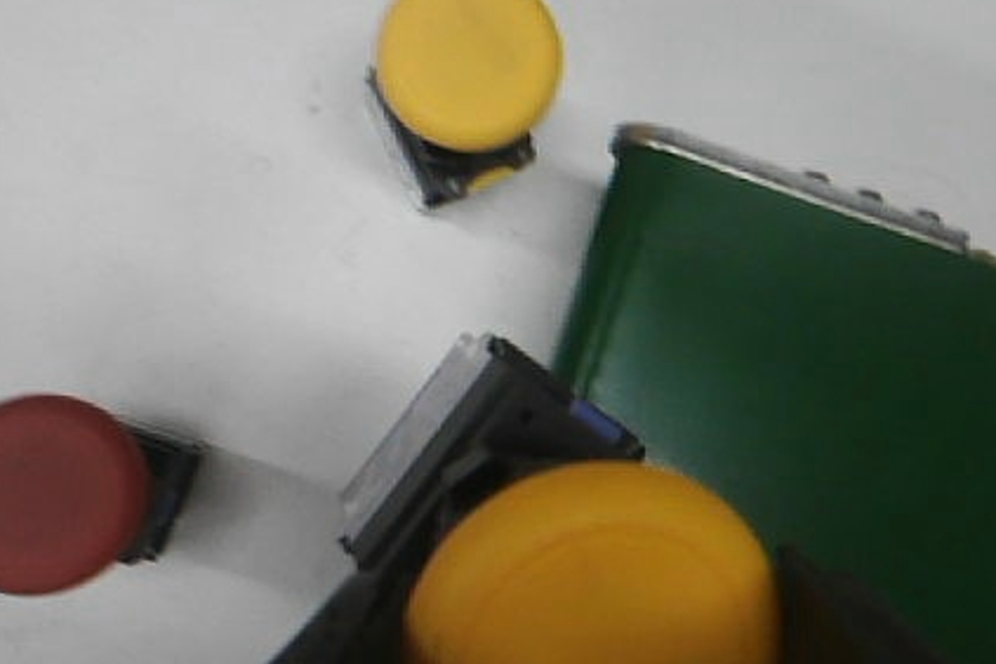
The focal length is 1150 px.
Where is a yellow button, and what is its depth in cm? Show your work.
Position in the image: (472, 48)
Endpoints: (382, 28), (556, 86)
Span in the image = √((556 − 382)² + (86 − 28)²) = 183 px
Real span ≈ 3.7 cm
Distance = focal length × real span ÷ span in the image = 1150 × 3.7 ÷ 183 = 23.3 cm
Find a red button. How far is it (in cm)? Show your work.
Position in the image: (41, 479)
Endpoints: (40, 396), (40, 592)
Span in the image = 592 − 396 = 196 px
Real span ≈ 3.6 cm
Distance = focal length × real span ÷ span in the image = 1150 × 3.6 ÷ 196 = 21.1 cm
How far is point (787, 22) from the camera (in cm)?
32.8
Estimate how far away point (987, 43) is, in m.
0.339
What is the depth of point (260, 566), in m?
0.297
